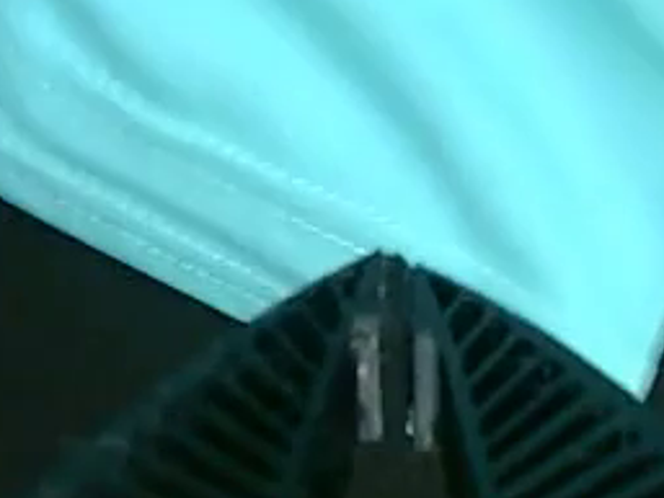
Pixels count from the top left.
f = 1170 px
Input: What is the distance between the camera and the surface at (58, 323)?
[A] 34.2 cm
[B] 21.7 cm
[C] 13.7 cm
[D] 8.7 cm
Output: [B] 21.7 cm
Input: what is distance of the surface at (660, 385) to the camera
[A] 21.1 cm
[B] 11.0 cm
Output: [A] 21.1 cm
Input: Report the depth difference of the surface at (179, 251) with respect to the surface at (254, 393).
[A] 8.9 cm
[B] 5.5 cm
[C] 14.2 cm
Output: [A] 8.9 cm
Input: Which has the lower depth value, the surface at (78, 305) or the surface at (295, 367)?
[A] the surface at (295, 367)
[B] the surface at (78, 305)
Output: [A] the surface at (295, 367)
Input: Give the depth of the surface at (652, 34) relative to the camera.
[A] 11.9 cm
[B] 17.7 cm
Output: [B] 17.7 cm
